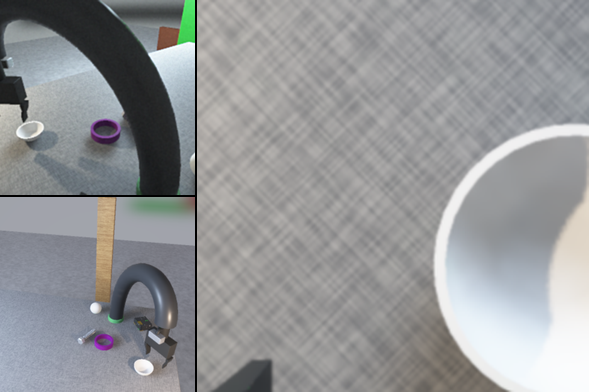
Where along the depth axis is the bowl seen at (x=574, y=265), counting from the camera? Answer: 21.2 cm
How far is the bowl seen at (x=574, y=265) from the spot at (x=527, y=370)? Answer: 3.8 cm
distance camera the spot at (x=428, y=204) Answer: 21.7 cm
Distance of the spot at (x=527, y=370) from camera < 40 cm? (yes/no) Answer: Yes
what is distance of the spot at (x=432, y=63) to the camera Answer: 21.7 cm
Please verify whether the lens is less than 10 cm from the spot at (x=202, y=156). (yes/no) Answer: No
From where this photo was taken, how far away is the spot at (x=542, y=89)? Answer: 21.6 cm
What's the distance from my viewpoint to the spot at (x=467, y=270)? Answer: 20.6 cm
